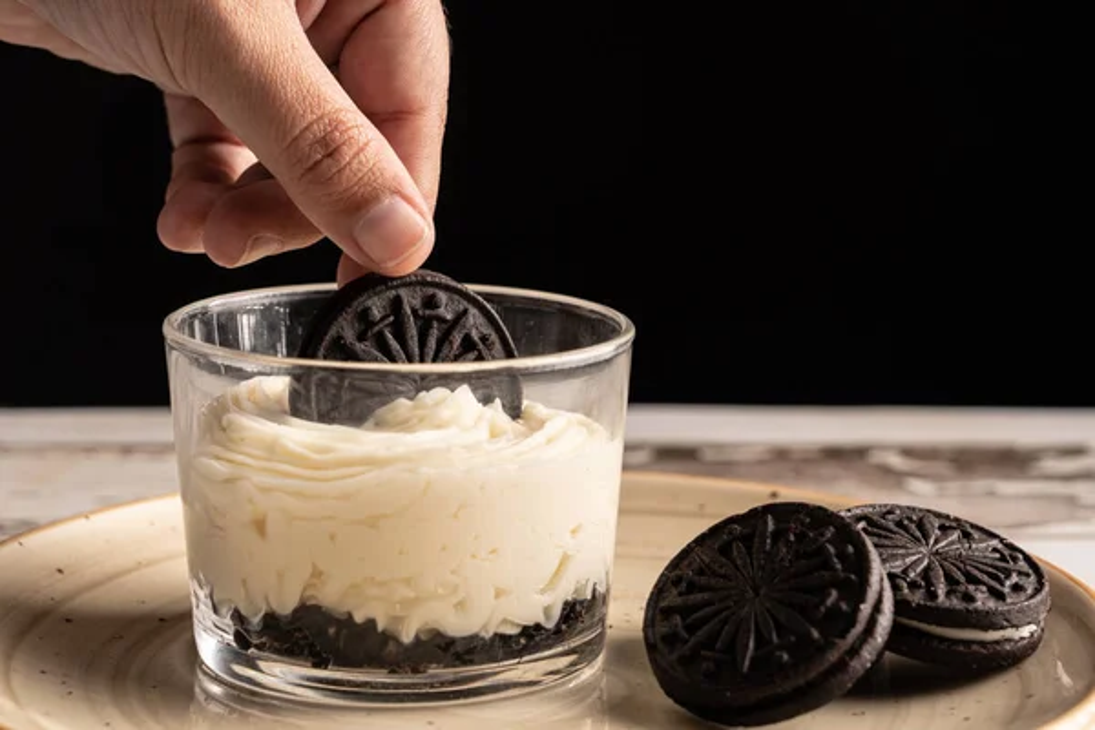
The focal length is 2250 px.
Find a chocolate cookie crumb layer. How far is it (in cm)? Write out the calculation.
Pixel: (393, 652)
Endpoints: (236, 645), (601, 623)
Span in pixels = √((601 - 236)² + (645 - 623)²) = 366 px
Actual span ≈ 7.1 cm
Depth = focal length × actual span / span in pixels = 2250 × 7.1 / 366 = 43.6 cm
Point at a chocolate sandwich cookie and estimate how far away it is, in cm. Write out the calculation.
Pixel: (400, 340)
Endpoints: (294, 376), (504, 329)
Span in pixels = √((504 - 294)² + (376 - 329)²) = 215 px
Actual span ≈ 4.5 cm
Depth = focal length × actual span / span in pixels = 2250 × 4.5 / 215 = 47.1 cm
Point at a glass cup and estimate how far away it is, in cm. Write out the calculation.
Pixel: (398, 500)
Endpoints: (183, 493), (614, 511)
Span in pixels = √((614 - 183)² + (511 - 493)²) = 431 px
Actual span ≈ 8.4 cm
Depth = focal length × actual span / span in pixels = 2250 × 8.4 / 431 = 43.9 cm
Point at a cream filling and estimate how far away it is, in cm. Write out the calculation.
Pixel: (400, 510)
Endpoints: (185, 502), (615, 521)
Span in pixels = √((615 - 185)² + (521 - 502)²) = 430 px
Actual span ≈ 8.3 cm
Depth = focal length × actual span / span in pixels = 2250 × 8.3 / 430 = 43.4 cm
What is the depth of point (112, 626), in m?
0.482
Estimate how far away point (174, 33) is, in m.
0.443
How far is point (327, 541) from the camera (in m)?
0.425
